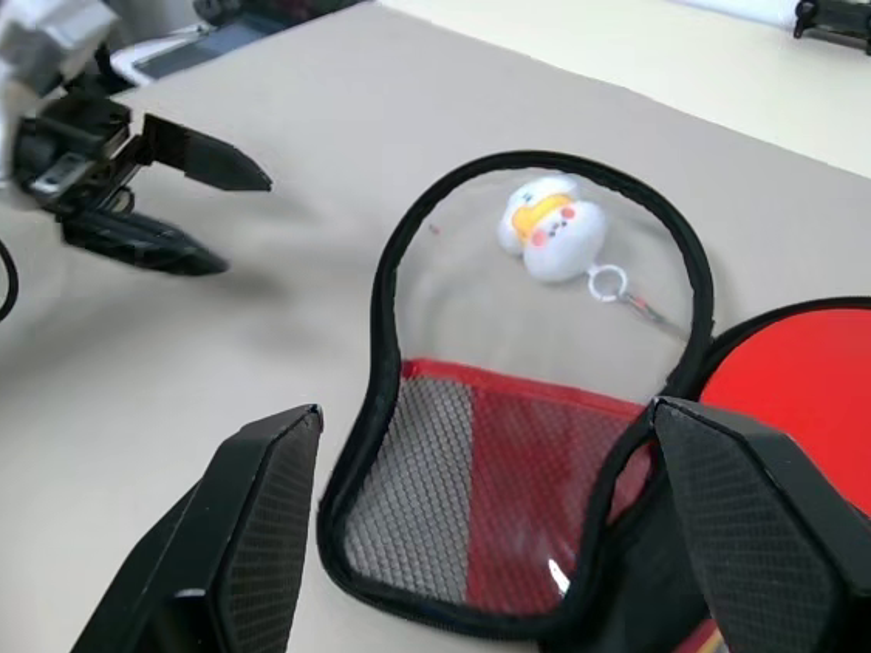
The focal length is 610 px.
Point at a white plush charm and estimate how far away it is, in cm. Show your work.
Location: (557, 231)
Opposite edges: (516, 191), (590, 265)
Size in pixels = √((590 − 516)² + (265 − 191)²) = 105 px
Physical size ≈ 6.0 cm
Distance from the camera = focal length × physical size ÷ size in pixels = 610 × 6.0 ÷ 105 = 34.9 cm
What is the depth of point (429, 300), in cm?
35.5
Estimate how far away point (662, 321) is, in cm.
32.6
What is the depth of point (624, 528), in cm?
24.7
